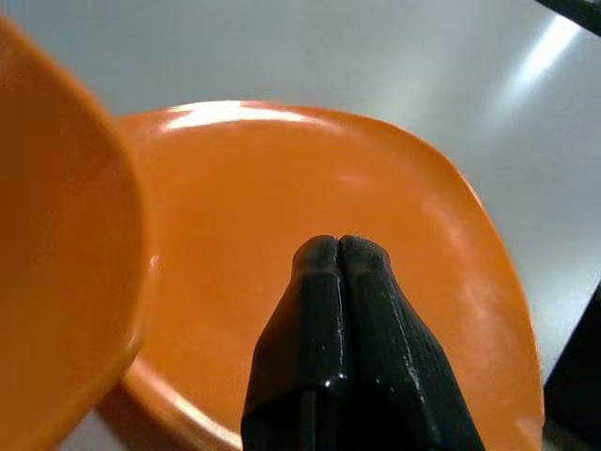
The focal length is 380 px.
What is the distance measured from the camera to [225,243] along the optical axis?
6.93 inches

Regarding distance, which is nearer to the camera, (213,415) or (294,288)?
(294,288)

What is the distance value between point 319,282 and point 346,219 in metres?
0.14

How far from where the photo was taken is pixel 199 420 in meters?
0.12

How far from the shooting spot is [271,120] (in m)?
0.24

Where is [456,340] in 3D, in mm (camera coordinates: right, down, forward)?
(70, 53, 175)

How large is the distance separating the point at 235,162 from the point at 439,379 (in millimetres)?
172

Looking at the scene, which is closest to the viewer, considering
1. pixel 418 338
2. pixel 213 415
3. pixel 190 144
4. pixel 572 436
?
pixel 418 338

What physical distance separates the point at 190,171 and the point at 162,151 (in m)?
0.02

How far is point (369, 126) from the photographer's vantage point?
10.30 inches

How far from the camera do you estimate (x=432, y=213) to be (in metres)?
0.23

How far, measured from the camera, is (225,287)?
0.524 ft

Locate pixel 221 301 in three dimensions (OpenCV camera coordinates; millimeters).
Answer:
(-33, 31, 154)

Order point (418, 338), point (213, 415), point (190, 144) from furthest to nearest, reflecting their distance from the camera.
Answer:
point (190, 144), point (213, 415), point (418, 338)

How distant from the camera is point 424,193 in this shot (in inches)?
9.37

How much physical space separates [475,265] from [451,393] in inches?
6.48

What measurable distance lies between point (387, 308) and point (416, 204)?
6.91 inches

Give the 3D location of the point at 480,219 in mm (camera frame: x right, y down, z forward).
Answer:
(107, -3, 231)

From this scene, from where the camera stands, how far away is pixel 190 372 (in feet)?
0.42

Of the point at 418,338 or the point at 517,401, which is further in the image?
the point at 517,401

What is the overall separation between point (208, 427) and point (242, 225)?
0.300 feet

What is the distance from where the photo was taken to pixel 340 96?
31.0 centimetres

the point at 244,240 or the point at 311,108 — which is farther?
the point at 311,108
